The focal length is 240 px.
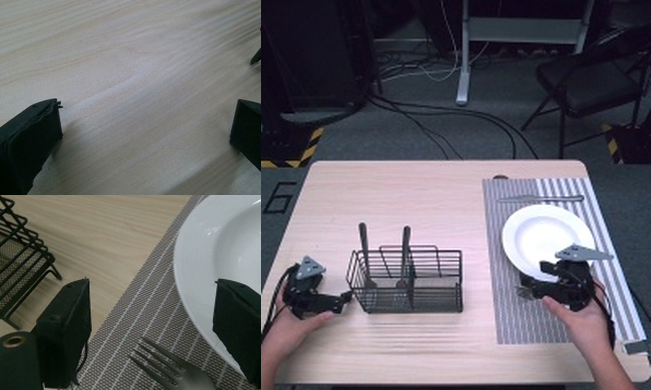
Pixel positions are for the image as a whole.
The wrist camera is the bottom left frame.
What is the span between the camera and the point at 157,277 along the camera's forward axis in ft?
0.732

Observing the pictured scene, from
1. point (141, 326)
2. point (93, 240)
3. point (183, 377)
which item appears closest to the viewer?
point (183, 377)

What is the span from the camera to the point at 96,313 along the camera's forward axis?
0.217m

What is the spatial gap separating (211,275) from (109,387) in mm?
113

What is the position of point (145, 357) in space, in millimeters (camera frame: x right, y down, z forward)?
(12, 49, 182)

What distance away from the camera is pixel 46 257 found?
219 mm

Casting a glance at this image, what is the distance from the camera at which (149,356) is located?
185mm

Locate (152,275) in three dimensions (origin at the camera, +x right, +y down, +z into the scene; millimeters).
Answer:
(21, -17, 226)

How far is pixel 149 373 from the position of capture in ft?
0.572

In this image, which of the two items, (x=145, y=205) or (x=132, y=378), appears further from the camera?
(x=145, y=205)

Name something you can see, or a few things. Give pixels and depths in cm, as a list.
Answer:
- fork [179,375]: 16.6 cm

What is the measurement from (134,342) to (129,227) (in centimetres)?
13.9

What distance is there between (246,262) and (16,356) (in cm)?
19.8

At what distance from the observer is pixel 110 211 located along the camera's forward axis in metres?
0.295

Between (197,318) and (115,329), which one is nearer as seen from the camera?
(197,318)

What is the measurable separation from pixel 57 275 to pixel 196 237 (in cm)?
13.9

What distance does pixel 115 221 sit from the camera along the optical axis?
0.280m

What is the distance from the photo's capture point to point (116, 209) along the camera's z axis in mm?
293
